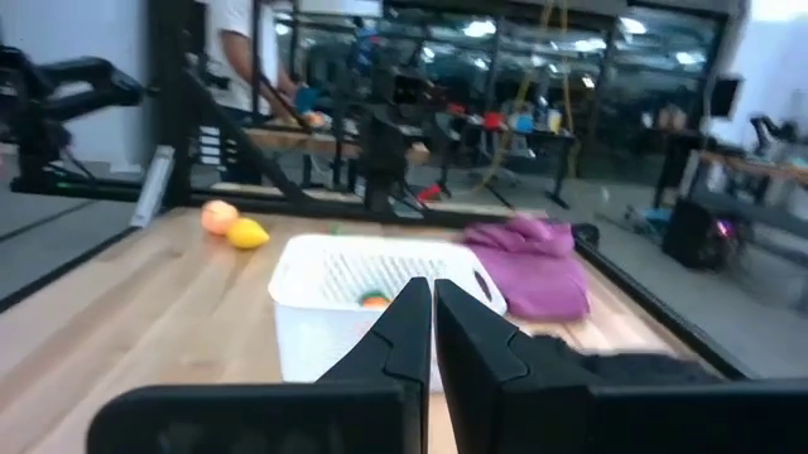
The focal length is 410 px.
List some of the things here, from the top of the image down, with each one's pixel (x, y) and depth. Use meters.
1. black monitor: [725, 91]; 3.485 m
2. orange peach: [217, 216]; 0.619 m
3. yellow lemon: [245, 233]; 0.586 m
4. purple cloth: [533, 264]; 0.616 m
5. white plastic basket: [317, 285]; 0.453 m

